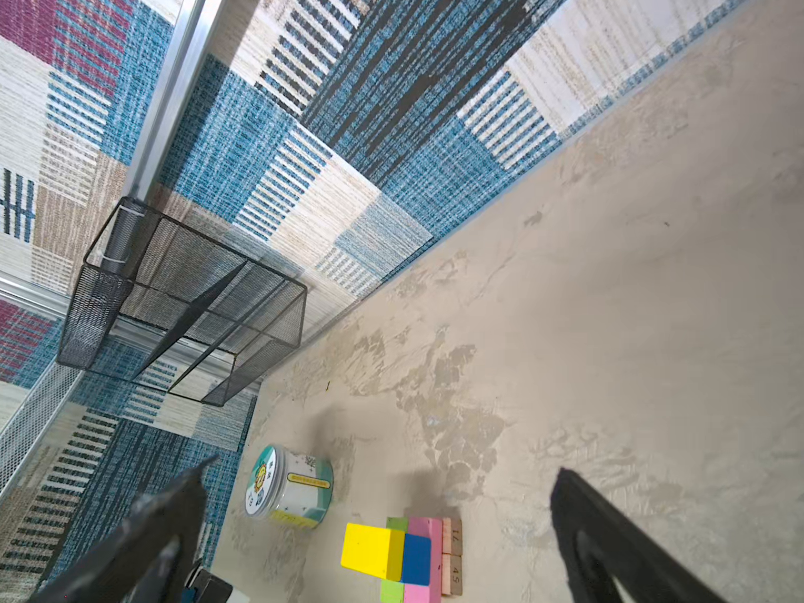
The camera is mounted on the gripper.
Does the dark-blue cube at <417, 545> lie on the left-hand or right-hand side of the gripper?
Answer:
I'd say right.
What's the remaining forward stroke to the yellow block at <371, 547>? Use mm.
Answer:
About 103 millimeters, forward only.
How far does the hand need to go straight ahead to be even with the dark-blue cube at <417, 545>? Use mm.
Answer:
That'd be 105 millimeters.
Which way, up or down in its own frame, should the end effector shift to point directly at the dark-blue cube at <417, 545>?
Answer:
Go down.
